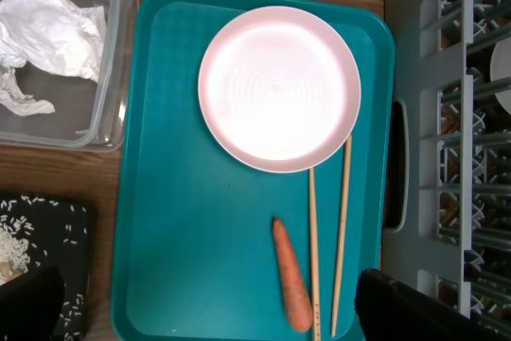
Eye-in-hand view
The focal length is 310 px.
What about the dish rack at (x=449, y=244), within 180 millimeters of the jaw tips? Answer yes or no.
no
What planar nudge makes the fingers point straight at the teal tray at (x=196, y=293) (millimetres)? Digits only. Use signs: + is right and down.
(-17, 207)
what's the forward distance to the teal tray from the fingertips along the gripper's axis
Give it in millimetres. Digits only.
183
How far forward along the approach axis does the carrot sit relative to the gripper's fingertips (millimetres)? Digits only.
168
Where's the carrot relative to the claw, left or right?
right
